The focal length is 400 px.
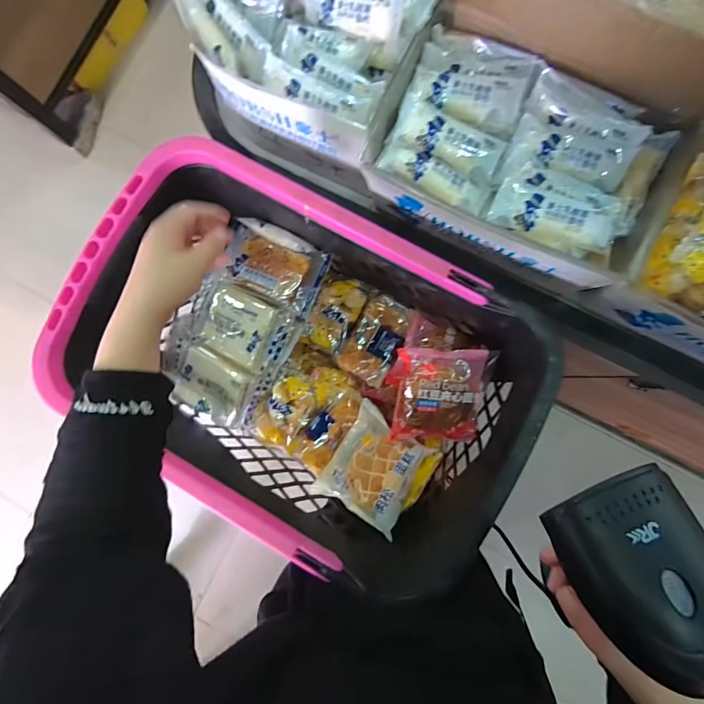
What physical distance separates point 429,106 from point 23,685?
539mm

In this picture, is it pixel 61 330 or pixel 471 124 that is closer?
pixel 471 124

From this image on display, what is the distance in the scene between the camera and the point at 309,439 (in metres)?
0.627

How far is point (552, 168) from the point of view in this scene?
1.408ft

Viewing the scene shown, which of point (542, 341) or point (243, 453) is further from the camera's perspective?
point (243, 453)

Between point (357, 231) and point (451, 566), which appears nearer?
point (451, 566)

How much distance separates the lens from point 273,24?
1.459ft

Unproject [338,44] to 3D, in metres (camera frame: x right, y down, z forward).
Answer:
(-0.015, -0.338, 0.436)

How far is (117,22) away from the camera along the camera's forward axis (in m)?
1.302

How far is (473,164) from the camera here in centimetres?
43.9

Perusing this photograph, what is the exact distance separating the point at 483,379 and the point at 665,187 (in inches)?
11.72

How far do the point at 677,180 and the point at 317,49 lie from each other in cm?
39.9

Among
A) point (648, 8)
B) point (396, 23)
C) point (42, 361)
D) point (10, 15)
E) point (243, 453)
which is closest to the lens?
point (648, 8)

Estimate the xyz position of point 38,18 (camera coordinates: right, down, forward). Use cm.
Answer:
(-85.3, -90.8, 107.2)

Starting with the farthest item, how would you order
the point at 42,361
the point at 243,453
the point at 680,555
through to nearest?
the point at 243,453 → the point at 42,361 → the point at 680,555

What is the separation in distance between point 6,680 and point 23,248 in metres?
1.905

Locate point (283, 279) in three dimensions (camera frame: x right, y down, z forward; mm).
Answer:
(-101, -108, 593)

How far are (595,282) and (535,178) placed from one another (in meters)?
0.134

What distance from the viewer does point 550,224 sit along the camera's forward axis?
1.395 feet

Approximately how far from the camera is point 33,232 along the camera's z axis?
5.292 feet

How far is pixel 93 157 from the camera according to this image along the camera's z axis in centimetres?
160.3

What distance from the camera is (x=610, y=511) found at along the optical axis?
7.23 inches

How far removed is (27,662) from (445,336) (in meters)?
0.515
